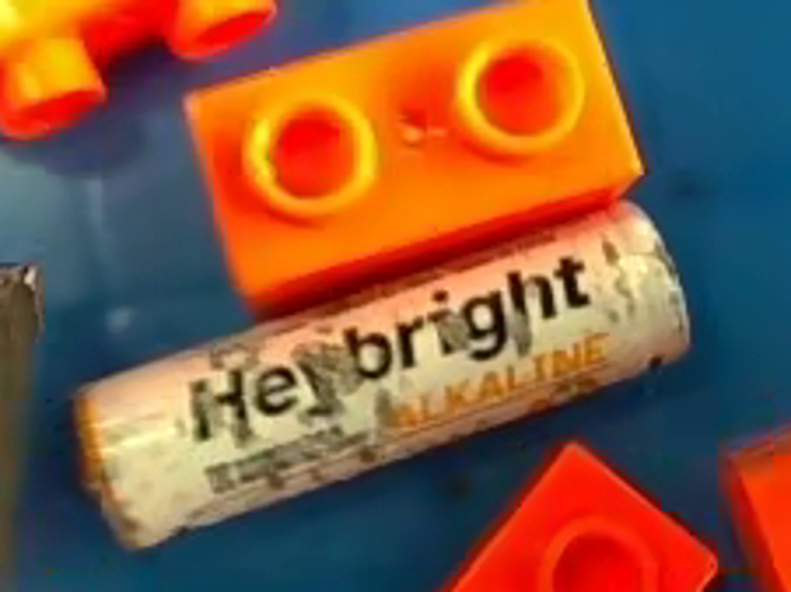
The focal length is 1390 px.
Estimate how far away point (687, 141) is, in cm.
12.2
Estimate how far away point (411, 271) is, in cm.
11.2
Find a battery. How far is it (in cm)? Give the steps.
Position in the image: (383, 373)
Edges: (85, 477), (674, 274)
Apparent size = √((674 - 85)² + (477 - 274)²) = 623 px
Real size ≈ 4.9 cm
Distance = focal length × real size / apparent size = 1390 × 4.9 / 623 = 10.9 cm
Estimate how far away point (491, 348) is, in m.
0.11
